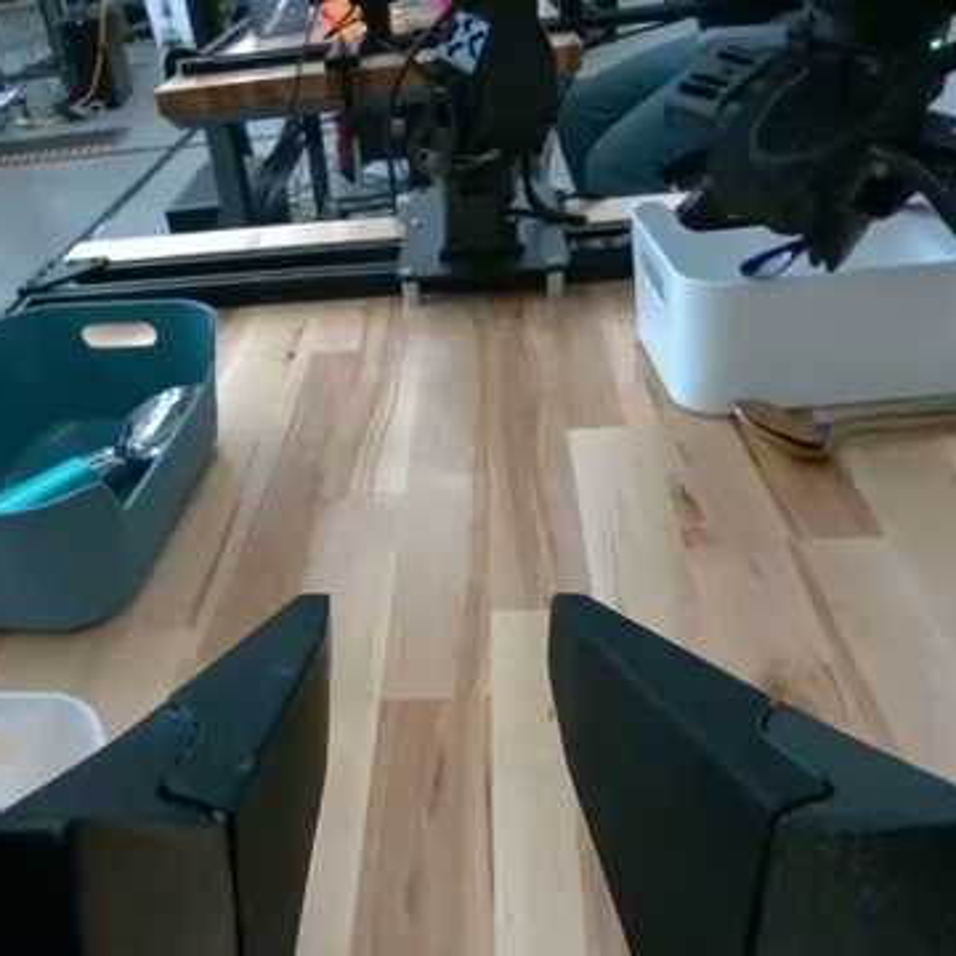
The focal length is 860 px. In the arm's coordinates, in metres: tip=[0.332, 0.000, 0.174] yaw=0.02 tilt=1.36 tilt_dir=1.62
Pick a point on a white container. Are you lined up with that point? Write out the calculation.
White container: at (901, 327)
Spot straight below the gripper: below the image
Gap right in the image ≈ 0.246 m
Gap up in the image ≈ 0.328 m
Image right, in the arm's axes = (cos(yaw), sin(yaw)) = (cos(0.02), sin(0.02)) = (1.000, 0.020)
Image up, in the arm's axes = (-sin(yaw), cos(yaw)) = (-0.020, 1.000)
Move = gap right × image right + gap up × image up = 0.246 × (1.000, 0.020) + 0.328 × (-0.020, 1.000) = (0.239, 0.333) m
Target = tip + move = (0.332, 0.000) + (0.239, 0.333) = (0.571, 0.333) m
Distance to move = √(0.239² + 0.333²) = 0.410 m
Lined up (within 0.02 m)? 0.410 ≥ 0.02, so no
